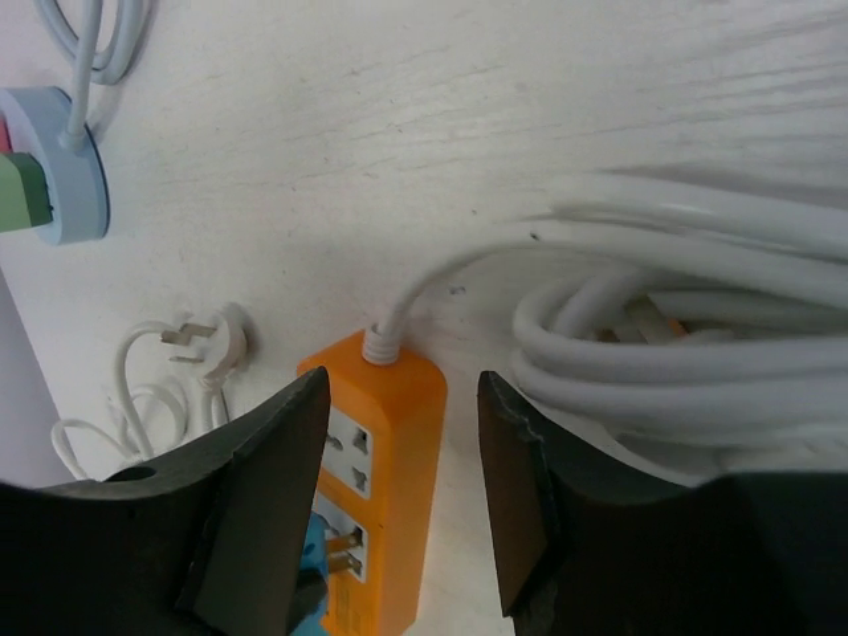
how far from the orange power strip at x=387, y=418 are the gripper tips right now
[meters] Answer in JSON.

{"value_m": 0.024}

